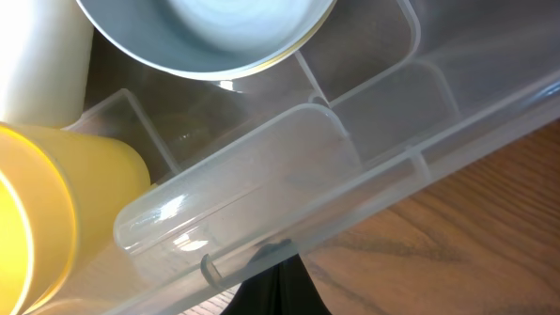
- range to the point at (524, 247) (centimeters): 20.1
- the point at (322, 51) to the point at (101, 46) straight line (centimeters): 14.1
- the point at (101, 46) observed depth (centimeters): 19.3
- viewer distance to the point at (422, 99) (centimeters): 18.8
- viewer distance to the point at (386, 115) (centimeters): 19.1
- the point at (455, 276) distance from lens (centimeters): 20.6
